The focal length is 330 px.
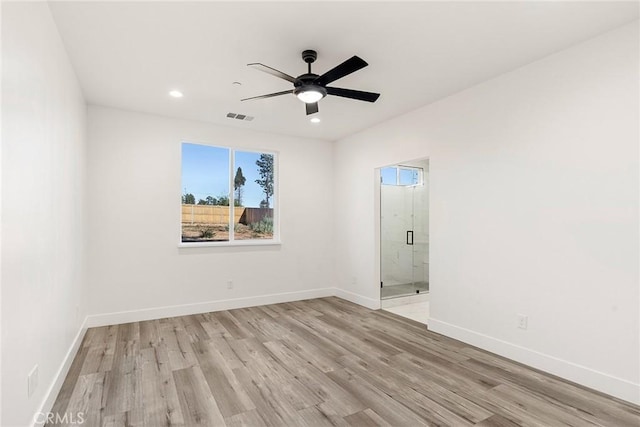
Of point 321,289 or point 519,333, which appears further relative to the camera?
point 321,289

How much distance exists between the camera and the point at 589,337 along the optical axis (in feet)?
8.85

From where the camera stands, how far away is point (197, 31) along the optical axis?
102 inches

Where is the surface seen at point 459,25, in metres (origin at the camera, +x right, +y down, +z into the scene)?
(1.06, -1.43, 2.52)

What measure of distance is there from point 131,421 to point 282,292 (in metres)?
3.35

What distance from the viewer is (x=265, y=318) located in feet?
15.0

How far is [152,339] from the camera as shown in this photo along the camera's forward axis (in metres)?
3.75

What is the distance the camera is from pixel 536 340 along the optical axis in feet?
9.95

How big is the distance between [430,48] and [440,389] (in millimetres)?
2828

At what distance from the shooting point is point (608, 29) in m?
2.59

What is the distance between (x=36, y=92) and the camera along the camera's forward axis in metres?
2.08

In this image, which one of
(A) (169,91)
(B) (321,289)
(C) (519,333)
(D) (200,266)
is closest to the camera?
(C) (519,333)

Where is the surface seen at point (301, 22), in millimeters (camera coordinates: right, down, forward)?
(-138, -1421, 2471)

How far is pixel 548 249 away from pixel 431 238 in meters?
1.34

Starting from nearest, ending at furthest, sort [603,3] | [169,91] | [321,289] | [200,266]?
[603,3]
[169,91]
[200,266]
[321,289]

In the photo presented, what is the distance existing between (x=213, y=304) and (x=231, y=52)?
3507 mm

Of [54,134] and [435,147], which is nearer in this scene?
[54,134]

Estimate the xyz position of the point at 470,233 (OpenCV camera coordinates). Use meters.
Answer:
(1.66, 0.22, 3.66)

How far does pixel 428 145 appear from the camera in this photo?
420 centimetres

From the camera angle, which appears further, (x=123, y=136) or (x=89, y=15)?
(x=123, y=136)

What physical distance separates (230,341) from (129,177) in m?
2.57

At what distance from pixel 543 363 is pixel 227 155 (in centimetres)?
474

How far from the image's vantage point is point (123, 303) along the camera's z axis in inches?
172
